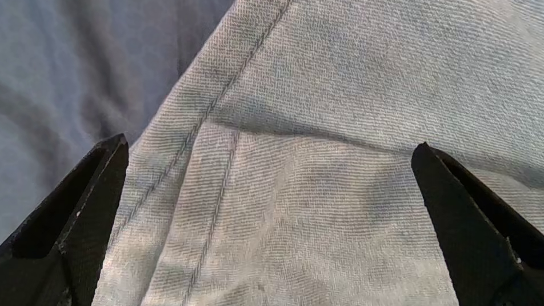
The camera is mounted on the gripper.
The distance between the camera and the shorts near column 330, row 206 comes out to 15.1 centimeters.
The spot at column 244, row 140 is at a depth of 14.1 centimeters.
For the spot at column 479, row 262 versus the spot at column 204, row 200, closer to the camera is the spot at column 479, row 262.
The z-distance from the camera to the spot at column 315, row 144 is 14.6 centimeters.
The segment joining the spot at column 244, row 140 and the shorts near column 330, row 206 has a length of 4.4 centimeters.
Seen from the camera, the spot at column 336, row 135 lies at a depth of 14.7 centimeters.
